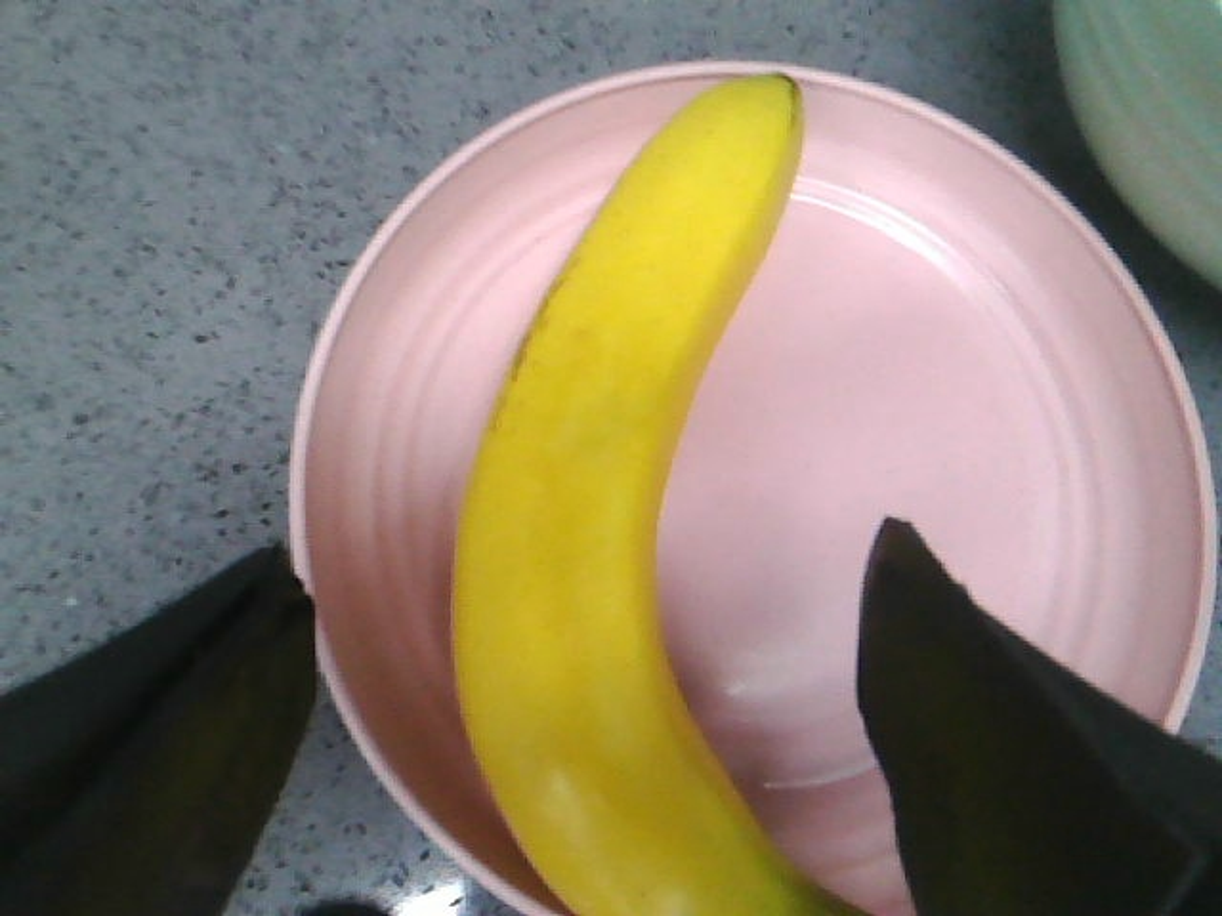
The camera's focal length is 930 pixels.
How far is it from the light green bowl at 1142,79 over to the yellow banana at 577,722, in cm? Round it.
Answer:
Estimated: 16 centimeters.
